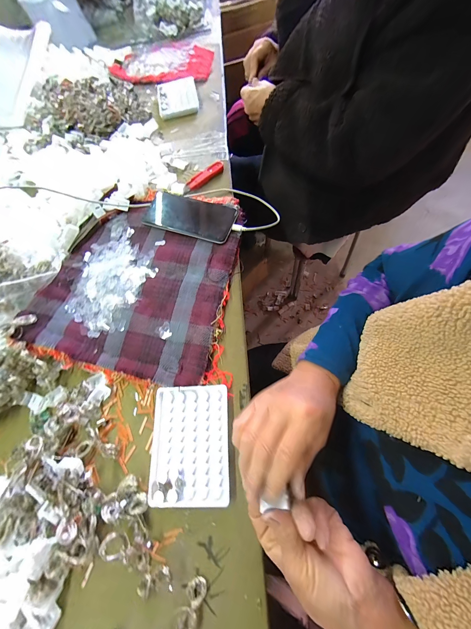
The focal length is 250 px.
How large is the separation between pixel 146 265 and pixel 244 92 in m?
0.46

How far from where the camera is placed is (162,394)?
0.34m

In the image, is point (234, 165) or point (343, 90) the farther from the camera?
point (234, 165)

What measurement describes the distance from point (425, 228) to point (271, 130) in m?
1.26

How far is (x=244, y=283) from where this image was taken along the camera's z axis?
3.761 ft

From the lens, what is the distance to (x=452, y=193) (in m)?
1.32

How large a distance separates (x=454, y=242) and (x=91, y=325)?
0.46 m

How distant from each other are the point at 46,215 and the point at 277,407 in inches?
21.54

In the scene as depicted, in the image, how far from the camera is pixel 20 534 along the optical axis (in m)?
0.29

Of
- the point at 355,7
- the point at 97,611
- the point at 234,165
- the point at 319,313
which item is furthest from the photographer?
the point at 319,313

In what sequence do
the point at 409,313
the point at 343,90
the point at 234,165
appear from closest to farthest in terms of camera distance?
1. the point at 409,313
2. the point at 343,90
3. the point at 234,165

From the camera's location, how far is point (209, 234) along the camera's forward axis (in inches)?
16.42

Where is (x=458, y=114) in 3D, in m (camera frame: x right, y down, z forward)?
(0.369, -0.331, 0.417)

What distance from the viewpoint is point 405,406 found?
0.22 meters

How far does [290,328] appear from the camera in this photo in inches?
45.10

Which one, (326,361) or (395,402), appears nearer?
(395,402)

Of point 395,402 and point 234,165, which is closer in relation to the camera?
point 395,402

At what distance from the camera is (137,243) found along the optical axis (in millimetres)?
435

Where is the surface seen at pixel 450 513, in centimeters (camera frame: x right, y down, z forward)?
(17.1, 15.8, 20.1)

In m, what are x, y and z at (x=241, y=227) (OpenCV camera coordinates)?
(0.010, -0.144, 0.419)

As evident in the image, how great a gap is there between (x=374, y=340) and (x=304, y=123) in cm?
43.1

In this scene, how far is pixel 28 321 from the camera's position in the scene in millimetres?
354

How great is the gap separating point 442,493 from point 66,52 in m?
1.22
